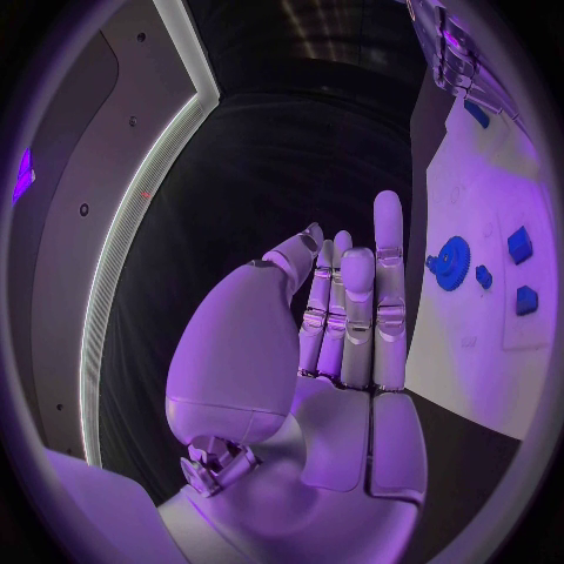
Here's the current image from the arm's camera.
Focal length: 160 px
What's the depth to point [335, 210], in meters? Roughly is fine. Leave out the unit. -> 0.59
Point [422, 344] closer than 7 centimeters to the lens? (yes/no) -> No
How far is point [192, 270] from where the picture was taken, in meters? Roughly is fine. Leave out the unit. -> 0.71
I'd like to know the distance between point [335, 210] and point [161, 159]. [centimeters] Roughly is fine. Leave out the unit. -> 136
